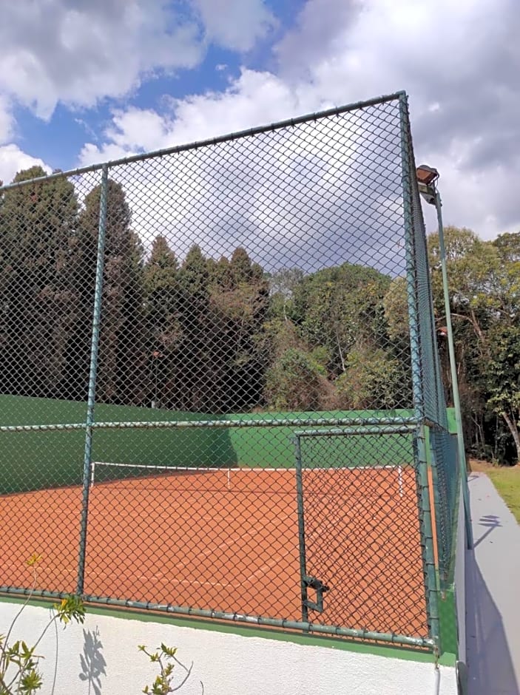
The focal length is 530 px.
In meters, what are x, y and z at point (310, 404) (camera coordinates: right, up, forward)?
(0.34, -0.39, 3.60)

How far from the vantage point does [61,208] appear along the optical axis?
3.86 m

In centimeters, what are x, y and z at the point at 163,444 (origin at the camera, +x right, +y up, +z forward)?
(-260, -263, 1427)

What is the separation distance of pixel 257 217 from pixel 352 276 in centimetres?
70

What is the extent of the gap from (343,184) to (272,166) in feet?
1.14

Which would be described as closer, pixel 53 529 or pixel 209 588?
pixel 209 588

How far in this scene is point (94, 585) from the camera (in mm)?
4590

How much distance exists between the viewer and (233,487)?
40.0 feet

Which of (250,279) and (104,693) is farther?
(250,279)

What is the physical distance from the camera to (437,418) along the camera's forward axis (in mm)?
2664

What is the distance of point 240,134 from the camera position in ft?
7.74

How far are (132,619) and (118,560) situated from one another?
3.99m

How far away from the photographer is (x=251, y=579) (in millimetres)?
5066

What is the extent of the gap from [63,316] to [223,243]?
5.26 m

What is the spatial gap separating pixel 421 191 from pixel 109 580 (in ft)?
16.4

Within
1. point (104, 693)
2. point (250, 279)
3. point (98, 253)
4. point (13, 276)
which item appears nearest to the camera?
point (104, 693)

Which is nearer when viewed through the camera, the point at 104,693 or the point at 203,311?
the point at 104,693

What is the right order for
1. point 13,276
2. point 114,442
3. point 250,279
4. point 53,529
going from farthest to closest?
point 114,442, point 53,529, point 13,276, point 250,279

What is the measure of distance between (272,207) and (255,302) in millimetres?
1780

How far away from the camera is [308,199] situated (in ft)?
7.47

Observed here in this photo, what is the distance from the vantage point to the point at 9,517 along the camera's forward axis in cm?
788

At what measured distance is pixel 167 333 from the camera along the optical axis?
7.71 m

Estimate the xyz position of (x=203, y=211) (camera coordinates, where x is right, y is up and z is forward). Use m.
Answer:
(-0.28, 0.66, 2.56)
